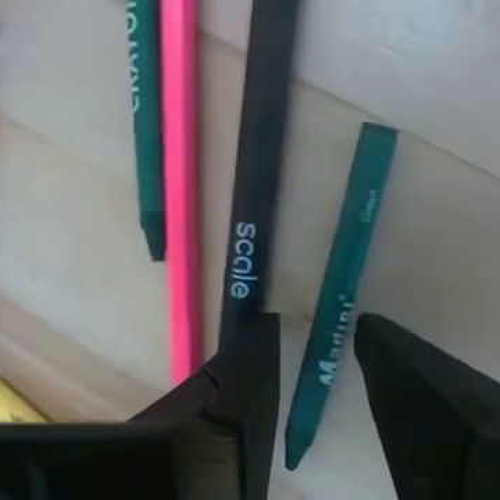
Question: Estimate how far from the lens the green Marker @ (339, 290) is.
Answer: 9.8 cm

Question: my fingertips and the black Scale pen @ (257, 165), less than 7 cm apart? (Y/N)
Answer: Y

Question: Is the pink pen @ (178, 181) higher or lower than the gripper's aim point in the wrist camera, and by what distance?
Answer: Up: 3.5 cm

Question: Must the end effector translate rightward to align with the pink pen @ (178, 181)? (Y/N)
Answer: N

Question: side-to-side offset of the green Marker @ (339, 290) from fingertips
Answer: Right: 0.2 cm

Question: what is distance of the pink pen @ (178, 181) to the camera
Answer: 10.1 cm

